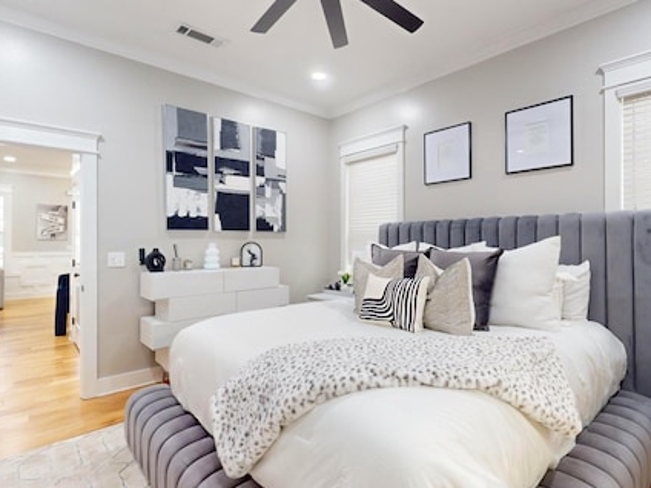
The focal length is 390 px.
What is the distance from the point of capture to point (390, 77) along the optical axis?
12.4 ft

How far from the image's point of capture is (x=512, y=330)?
2.01 m

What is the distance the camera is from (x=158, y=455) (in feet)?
5.55

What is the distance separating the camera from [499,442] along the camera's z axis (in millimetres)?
1040

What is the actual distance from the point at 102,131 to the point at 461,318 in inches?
128

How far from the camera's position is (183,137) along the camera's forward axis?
381 cm

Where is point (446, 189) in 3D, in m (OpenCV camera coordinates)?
(1.14, -0.51, 3.46)

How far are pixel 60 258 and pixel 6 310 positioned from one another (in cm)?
172

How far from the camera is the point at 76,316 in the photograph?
15.6ft

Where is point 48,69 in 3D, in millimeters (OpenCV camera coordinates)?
(-2095, -1345, 3266)

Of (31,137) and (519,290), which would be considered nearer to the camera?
(519,290)

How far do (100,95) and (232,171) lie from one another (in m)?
1.22

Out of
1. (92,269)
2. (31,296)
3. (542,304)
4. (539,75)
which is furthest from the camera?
(31,296)

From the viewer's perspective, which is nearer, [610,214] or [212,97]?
[610,214]

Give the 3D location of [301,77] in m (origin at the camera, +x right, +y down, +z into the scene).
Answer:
(-0.21, -1.68, 3.93)

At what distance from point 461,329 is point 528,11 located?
2.32 meters

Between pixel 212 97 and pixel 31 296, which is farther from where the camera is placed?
pixel 31 296

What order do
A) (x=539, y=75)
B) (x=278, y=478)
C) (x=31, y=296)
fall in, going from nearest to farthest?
(x=278, y=478) → (x=539, y=75) → (x=31, y=296)

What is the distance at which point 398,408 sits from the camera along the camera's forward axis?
1043mm

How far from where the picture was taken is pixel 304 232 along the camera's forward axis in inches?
185

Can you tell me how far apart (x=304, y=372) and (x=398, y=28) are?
274cm

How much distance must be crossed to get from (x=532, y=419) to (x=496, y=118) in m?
2.57

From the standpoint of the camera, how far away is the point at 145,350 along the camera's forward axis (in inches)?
146
